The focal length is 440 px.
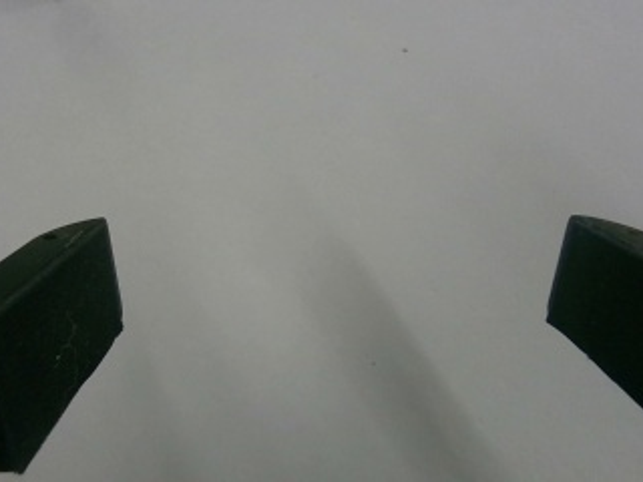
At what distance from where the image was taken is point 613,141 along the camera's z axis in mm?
191

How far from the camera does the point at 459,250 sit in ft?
0.568

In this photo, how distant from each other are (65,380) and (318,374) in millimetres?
100

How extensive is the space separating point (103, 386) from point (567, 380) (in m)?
0.165

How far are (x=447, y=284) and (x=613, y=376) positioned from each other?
8.9cm

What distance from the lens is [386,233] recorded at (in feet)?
0.581

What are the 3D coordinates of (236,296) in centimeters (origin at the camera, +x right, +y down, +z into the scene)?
(-3.3, 2.2, 16.9)

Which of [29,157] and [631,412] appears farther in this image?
[29,157]

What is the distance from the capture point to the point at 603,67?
0.208 m

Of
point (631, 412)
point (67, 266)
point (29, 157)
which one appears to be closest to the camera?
point (67, 266)

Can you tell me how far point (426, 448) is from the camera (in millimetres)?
147

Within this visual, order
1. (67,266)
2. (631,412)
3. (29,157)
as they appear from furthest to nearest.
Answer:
(29,157), (631,412), (67,266)

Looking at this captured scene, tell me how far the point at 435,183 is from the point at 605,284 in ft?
0.362

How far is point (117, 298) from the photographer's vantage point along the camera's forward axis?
0.283 ft

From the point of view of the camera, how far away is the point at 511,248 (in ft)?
0.568

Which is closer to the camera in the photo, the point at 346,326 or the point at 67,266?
the point at 67,266

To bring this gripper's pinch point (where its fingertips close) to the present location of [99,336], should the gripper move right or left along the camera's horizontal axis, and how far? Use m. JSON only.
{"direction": "left", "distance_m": 0.045}

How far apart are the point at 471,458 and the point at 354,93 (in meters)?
0.158

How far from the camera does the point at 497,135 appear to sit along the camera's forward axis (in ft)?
0.638

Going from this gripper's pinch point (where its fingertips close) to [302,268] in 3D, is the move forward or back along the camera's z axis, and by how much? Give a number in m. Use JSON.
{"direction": "forward", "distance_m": 0.060}

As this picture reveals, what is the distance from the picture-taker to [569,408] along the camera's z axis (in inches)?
5.93

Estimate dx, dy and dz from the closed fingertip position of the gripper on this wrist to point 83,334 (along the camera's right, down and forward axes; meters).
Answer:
(-0.046, 0.010, -0.038)

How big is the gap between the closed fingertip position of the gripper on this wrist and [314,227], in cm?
6.8

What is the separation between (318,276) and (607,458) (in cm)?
11.3

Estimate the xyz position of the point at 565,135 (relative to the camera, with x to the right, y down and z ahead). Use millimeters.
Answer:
(106, -46, 193)

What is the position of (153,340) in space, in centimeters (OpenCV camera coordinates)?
(-6.4, 3.8, 16.3)

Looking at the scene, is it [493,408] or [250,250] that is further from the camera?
[250,250]
